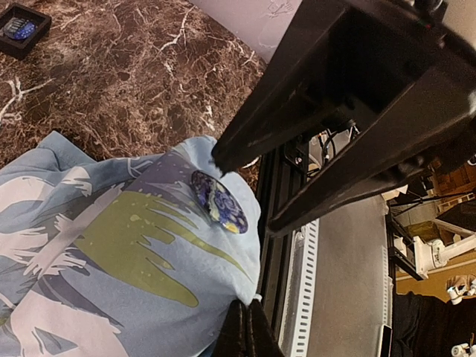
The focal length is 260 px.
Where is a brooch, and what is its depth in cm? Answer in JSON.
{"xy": [219, 201], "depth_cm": 13.2}
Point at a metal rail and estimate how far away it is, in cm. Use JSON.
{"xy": [305, 282], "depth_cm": 37.0}
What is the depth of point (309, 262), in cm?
39.4
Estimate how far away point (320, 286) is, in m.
0.392
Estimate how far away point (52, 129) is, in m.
0.215
